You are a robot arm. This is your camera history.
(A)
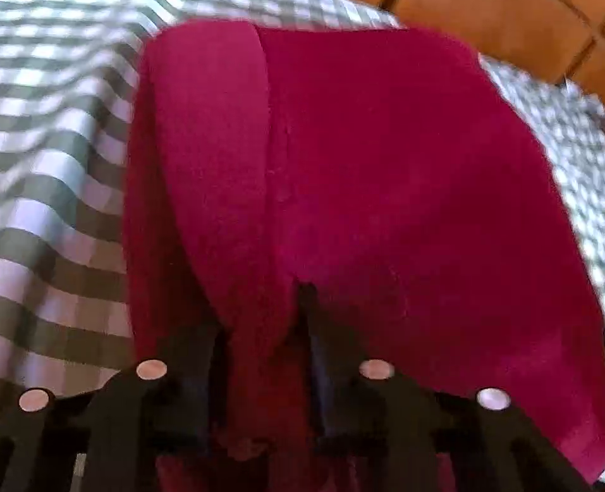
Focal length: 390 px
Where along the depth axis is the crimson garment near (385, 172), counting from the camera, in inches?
The camera sees the crimson garment near (385, 172) at a depth of 6.3 inches.
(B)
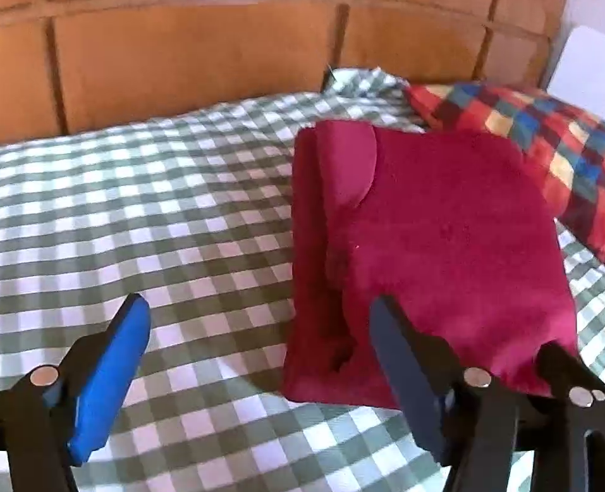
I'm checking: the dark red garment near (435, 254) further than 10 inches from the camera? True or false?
False
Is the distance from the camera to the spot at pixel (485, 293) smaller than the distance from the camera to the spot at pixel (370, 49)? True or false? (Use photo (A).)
True
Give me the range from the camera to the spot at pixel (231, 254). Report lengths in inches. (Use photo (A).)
The photo places the spot at pixel (231, 254) at a depth of 4.5 inches.
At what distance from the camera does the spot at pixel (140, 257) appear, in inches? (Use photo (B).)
The estimated depth of the spot at pixel (140, 257) from the camera is 10.2 inches.
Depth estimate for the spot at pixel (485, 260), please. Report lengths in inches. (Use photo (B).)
The spot at pixel (485, 260) is at a depth of 8.6 inches.
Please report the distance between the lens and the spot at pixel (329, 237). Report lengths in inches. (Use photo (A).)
From the look of it, the spot at pixel (329, 237) is 5.7 inches from the camera.
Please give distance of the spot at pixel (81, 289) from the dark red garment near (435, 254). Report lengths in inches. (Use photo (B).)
Going straight from the spot at pixel (81, 289) to the dark red garment near (435, 254) covers 8.8 inches.
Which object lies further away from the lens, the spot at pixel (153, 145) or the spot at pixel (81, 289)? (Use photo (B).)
Out of the spot at pixel (153, 145) and the spot at pixel (81, 289), the one further from the camera is the spot at pixel (153, 145).
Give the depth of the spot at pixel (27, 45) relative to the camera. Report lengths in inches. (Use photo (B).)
The spot at pixel (27, 45) appears at a camera distance of 12.0 inches.
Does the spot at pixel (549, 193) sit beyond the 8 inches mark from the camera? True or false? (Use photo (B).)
True
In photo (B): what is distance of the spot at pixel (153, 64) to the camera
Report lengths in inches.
From where the picture was taken, the spot at pixel (153, 64) is about 15.9 inches away.
